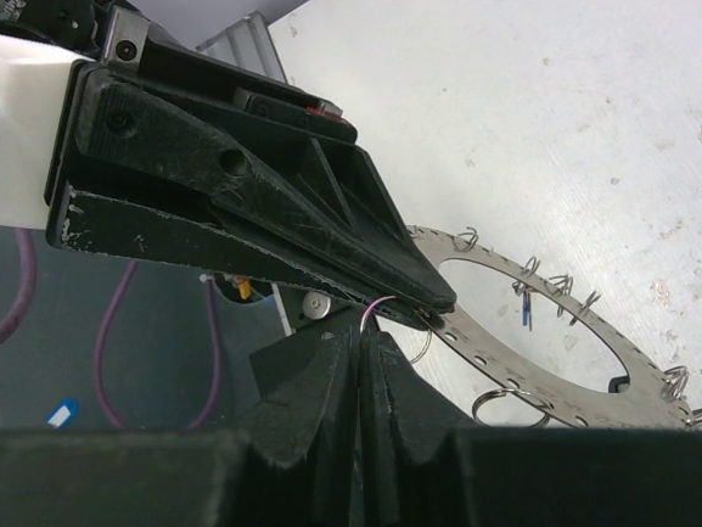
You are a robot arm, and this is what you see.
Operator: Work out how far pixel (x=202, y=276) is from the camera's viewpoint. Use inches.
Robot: 22.2 inches
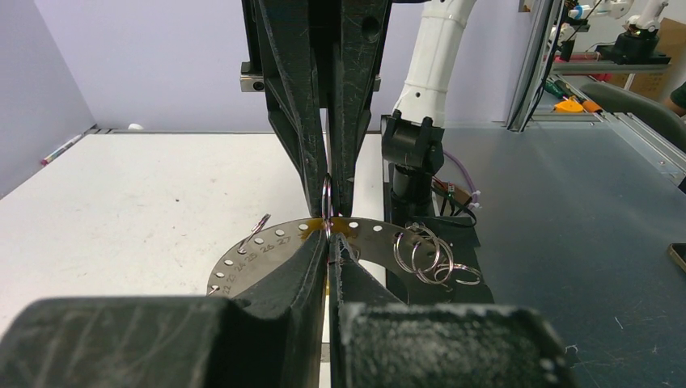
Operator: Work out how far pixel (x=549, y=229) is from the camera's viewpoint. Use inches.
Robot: 21.0 inches
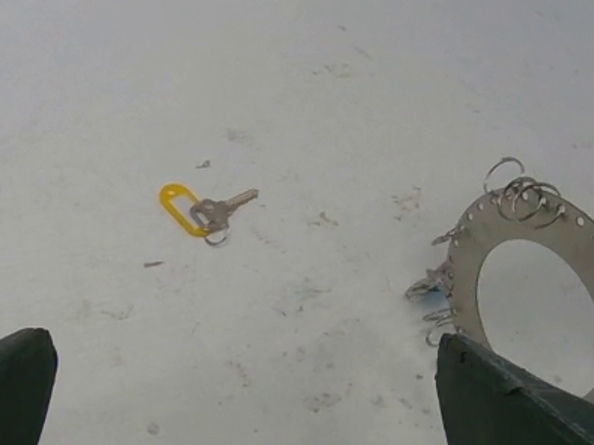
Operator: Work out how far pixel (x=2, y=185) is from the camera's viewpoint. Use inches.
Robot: 17.2 inches
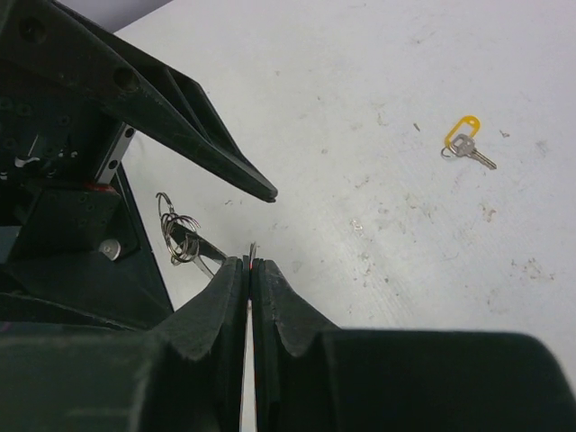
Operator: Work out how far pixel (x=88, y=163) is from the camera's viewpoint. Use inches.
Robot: 7.6 inches
